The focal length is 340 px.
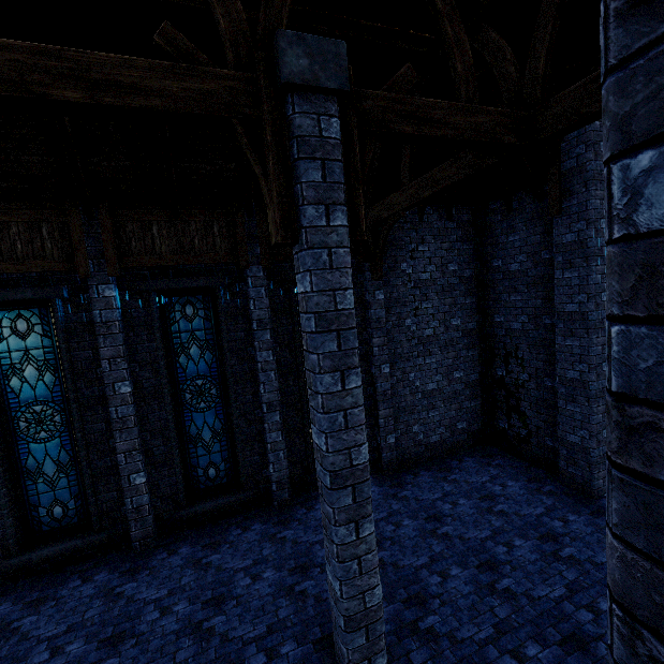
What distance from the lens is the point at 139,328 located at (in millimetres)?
7211

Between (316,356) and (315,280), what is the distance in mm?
748

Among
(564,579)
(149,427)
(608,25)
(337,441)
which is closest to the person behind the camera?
(608,25)

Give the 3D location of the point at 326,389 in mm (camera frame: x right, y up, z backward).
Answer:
(-54, -578, -3428)

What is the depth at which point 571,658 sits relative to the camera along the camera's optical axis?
441cm

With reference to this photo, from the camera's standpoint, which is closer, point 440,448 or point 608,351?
point 608,351

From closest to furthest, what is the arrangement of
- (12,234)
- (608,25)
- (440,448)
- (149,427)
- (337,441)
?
(608,25)
(337,441)
(12,234)
(149,427)
(440,448)

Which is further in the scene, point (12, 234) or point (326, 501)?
point (12, 234)

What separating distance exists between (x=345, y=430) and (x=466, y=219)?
8.43m

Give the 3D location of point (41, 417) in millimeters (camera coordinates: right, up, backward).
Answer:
(-5826, -1718, -6888)

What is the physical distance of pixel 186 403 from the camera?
25.7 ft

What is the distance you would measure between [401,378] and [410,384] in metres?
0.34

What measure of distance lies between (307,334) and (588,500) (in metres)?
7.98

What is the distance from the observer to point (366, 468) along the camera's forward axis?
3633 millimetres

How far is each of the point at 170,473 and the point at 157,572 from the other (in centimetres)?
181

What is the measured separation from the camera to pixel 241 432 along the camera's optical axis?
809 centimetres

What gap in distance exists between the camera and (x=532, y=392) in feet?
29.3

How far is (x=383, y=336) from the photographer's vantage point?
8.99 metres

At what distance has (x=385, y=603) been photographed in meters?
5.45

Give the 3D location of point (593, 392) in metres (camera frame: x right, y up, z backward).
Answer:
(5.54, -1.27, -7.23)

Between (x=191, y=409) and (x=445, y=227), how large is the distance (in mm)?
8102

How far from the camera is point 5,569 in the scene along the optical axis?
648 cm

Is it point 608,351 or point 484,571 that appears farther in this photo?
point 484,571
